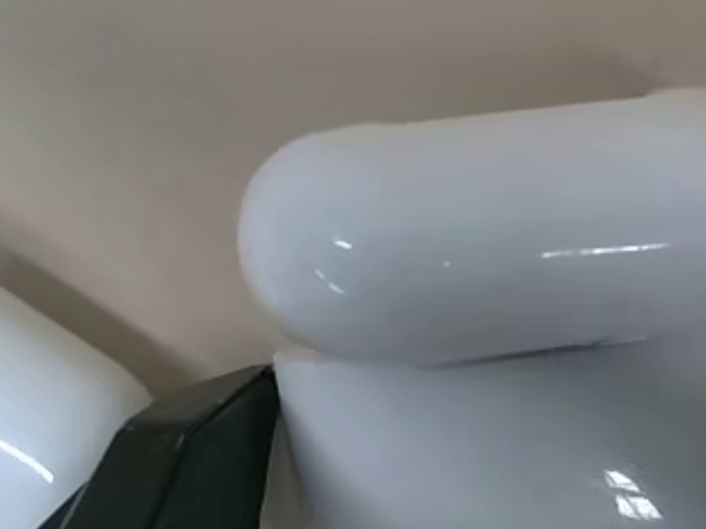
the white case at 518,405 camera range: 8.3 cm
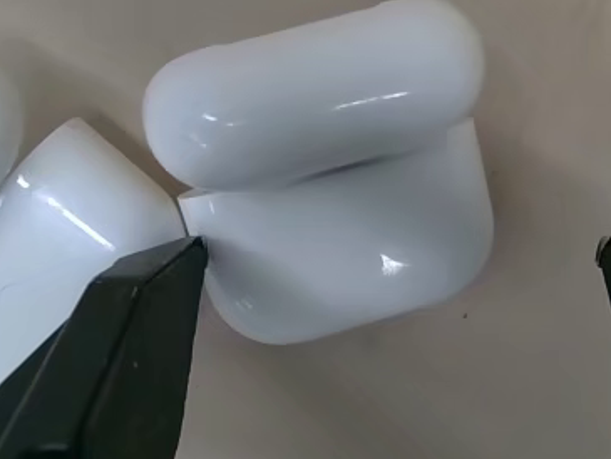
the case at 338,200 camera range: 9.6 cm
